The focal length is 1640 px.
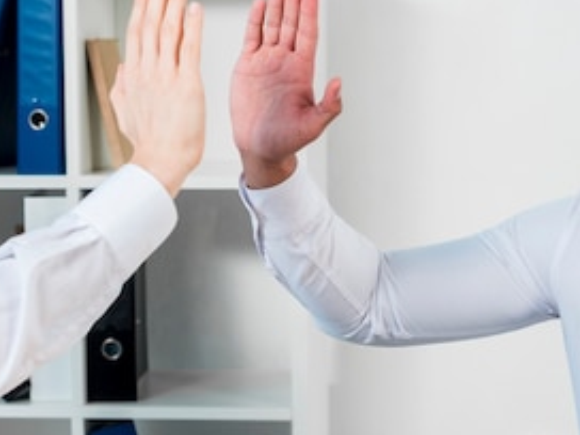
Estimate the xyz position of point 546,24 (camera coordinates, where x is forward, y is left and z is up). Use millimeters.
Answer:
(3278, -513, 385)

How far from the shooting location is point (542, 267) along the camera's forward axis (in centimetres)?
239

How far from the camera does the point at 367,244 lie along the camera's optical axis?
93.3 inches

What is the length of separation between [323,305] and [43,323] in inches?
27.6

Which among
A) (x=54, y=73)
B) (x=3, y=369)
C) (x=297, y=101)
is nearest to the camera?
(x=3, y=369)

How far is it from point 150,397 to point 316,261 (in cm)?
103

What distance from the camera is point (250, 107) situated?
2134 mm

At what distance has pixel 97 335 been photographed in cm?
315

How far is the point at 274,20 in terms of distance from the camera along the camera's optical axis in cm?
211

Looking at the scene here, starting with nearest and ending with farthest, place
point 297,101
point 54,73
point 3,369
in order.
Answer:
point 3,369
point 297,101
point 54,73

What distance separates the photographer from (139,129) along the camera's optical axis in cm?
178

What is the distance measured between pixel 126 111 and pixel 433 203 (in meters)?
1.64

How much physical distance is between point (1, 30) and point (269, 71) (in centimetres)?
113

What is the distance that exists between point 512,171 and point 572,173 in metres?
0.12

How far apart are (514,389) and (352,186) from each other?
1.77 ft

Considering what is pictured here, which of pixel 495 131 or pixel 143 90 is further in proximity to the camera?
pixel 495 131

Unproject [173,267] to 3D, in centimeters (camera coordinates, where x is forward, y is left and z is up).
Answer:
(344, 24, -11)

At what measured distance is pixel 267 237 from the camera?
89.5 inches

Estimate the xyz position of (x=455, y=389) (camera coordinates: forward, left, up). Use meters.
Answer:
(3.40, -0.34, -0.36)

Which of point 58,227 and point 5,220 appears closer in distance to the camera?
point 58,227

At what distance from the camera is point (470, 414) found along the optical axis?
3411mm

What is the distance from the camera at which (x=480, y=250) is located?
95.9 inches

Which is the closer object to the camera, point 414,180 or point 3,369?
point 3,369
